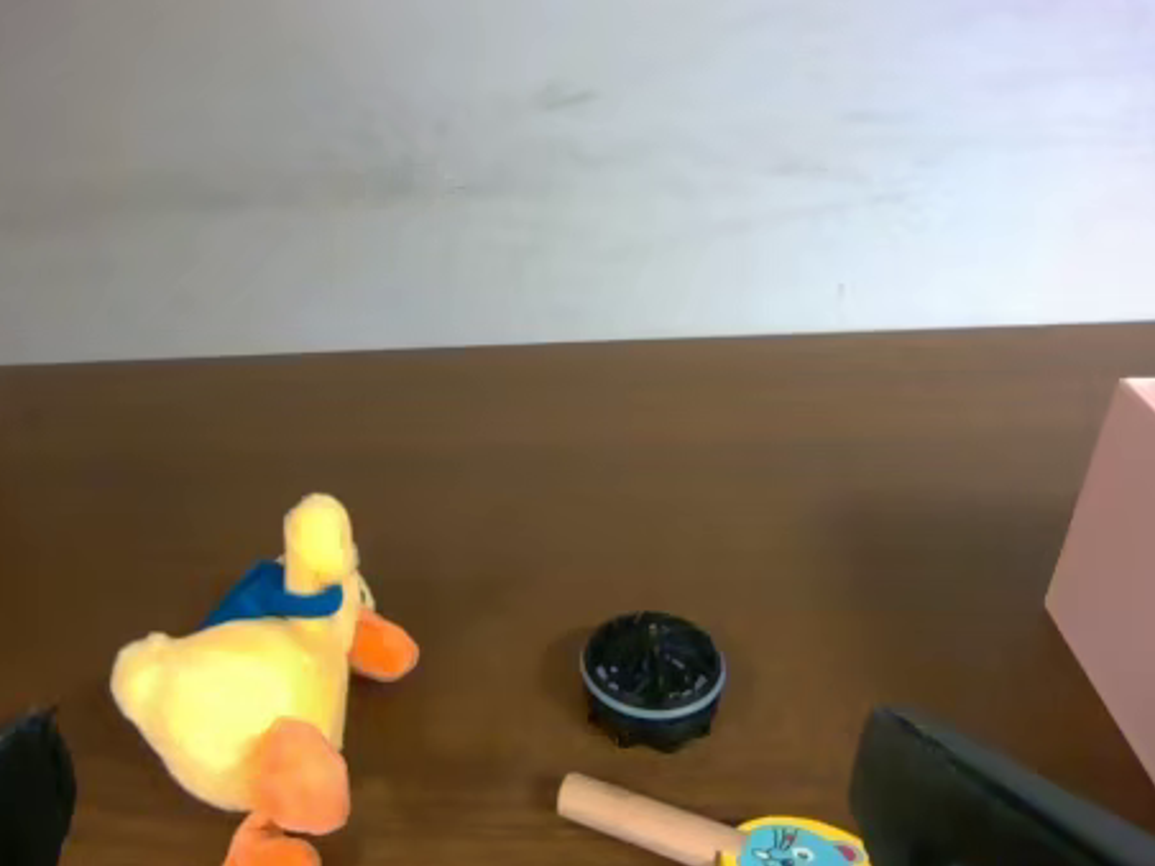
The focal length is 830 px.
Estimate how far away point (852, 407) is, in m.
0.496
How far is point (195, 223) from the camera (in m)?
0.621
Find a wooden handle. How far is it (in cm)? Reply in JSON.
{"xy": [688, 839], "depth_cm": 25.3}
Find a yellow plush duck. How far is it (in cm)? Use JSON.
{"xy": [228, 691], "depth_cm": 26.7}
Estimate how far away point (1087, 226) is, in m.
0.533
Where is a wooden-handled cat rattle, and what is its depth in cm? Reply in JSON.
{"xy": [785, 864], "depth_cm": 23.8}
